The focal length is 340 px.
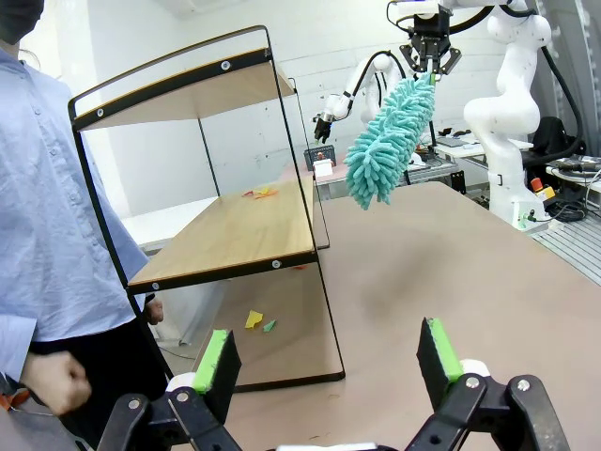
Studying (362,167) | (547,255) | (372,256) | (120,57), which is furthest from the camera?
(120,57)

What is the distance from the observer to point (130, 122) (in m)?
0.357

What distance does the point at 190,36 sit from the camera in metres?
3.024

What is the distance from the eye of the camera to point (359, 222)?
834mm

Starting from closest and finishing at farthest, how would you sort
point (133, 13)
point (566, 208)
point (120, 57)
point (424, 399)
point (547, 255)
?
1. point (424, 399)
2. point (547, 255)
3. point (566, 208)
4. point (120, 57)
5. point (133, 13)

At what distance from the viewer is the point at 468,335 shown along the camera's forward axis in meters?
0.367

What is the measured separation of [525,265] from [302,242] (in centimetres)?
39.4

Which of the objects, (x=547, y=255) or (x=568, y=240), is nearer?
(x=547, y=255)

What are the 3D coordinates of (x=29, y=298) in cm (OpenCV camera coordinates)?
(-37.8, 9.4, 35.9)

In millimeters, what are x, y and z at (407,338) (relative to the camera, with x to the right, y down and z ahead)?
(132, 134, 395)

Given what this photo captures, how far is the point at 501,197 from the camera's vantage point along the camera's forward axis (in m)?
0.867

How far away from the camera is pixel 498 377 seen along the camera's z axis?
11.44 inches

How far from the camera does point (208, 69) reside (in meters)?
0.254

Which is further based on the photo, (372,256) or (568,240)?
(568,240)

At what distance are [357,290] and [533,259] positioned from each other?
0.310m

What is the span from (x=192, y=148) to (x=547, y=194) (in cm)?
277.3

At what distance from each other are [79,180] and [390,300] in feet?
1.790

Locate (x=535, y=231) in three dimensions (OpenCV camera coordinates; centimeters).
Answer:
(68.4, 0.2, 83.0)

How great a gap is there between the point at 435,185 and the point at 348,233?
1.353ft

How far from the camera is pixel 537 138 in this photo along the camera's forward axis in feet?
7.738

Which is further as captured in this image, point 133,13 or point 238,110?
point 238,110

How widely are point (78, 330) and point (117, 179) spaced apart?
1.593 m

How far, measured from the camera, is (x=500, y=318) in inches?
14.80
